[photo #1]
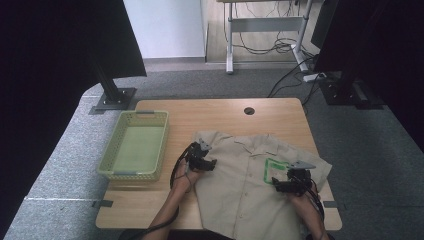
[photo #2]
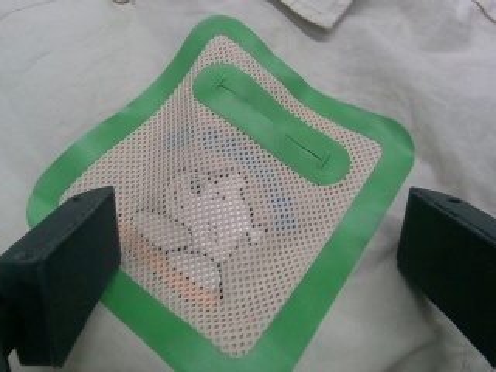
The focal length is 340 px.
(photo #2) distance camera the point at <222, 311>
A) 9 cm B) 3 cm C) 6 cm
A
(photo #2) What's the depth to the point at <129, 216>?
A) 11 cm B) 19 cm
A
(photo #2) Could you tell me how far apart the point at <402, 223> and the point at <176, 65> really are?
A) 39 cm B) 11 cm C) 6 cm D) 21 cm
B
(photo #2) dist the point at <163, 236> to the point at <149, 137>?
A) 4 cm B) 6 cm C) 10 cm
A
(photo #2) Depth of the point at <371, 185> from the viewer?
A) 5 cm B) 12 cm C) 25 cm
B
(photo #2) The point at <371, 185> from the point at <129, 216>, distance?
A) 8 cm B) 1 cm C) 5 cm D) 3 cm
A
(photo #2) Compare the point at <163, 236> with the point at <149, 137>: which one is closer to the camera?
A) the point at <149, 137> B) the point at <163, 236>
B
